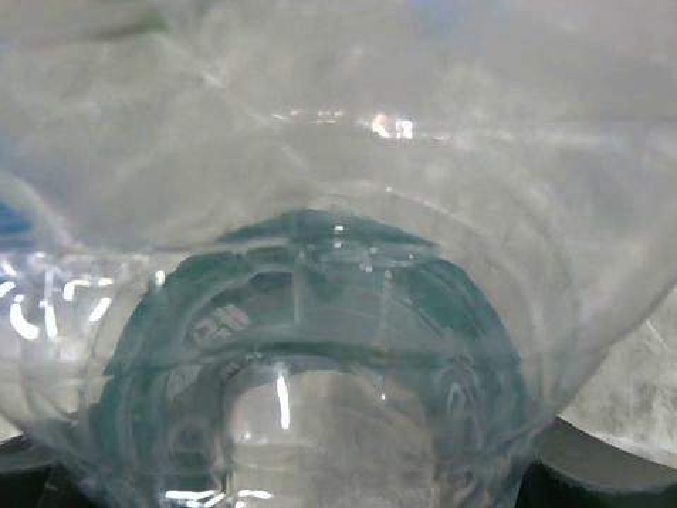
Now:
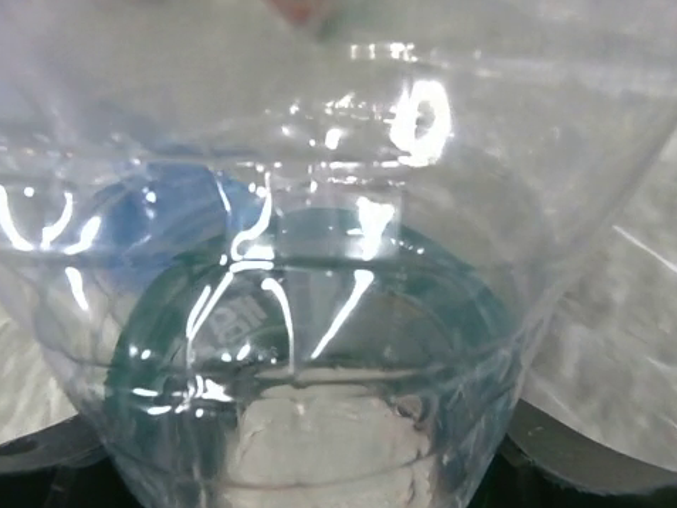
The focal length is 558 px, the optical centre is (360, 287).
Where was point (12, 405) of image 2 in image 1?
out of view
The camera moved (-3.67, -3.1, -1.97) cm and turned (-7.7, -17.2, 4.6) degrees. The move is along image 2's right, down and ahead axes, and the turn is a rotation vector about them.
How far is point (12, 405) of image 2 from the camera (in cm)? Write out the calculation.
In image 1: out of view, so can't triangulate
Depth by eye ≈ 37.2 cm
